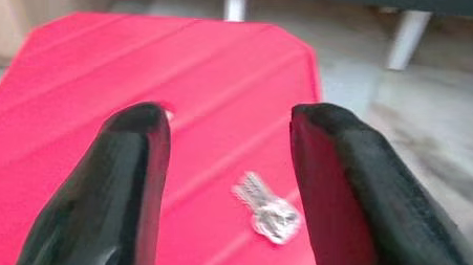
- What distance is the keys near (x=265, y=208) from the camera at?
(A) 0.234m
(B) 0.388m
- (A)
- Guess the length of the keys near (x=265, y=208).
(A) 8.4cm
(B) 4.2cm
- (B)
